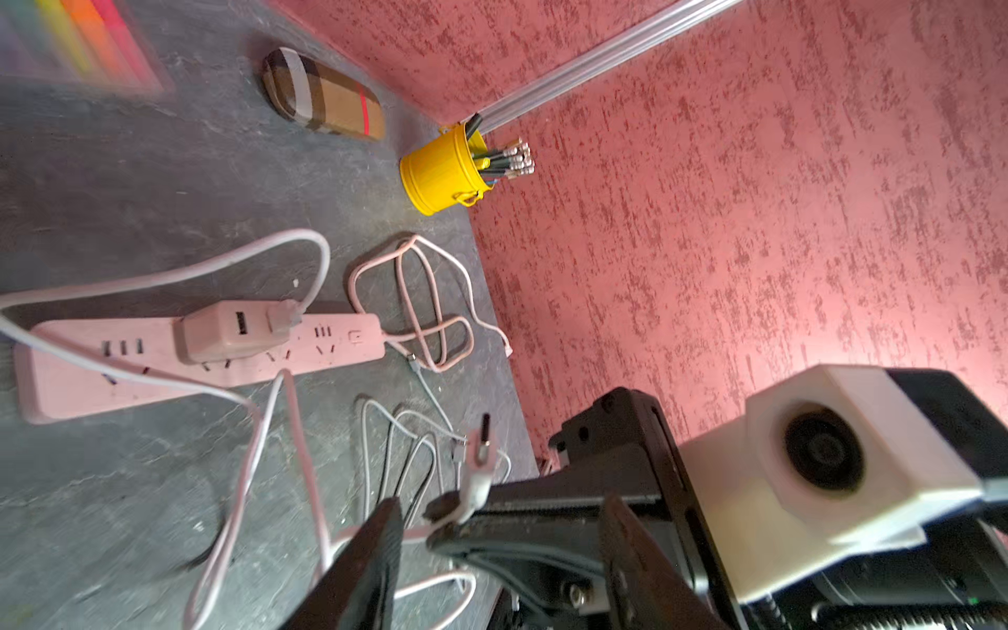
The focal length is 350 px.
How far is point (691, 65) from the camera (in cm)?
65.0
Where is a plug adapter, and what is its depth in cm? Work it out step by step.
Position in the image: (236, 329)
Edges: (179, 335), (295, 322)
Span in the image = sqrt((295 - 179)^2 + (335 - 322)^2) = 117 px
Actual span: about 6.3 cm
Distance = focal length * actual span / span in the image = 350 * 6.3 / 117 = 18.8 cm
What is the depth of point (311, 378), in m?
0.313
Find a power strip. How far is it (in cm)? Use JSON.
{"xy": [100, 395], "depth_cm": 17.4}
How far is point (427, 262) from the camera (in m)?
0.525
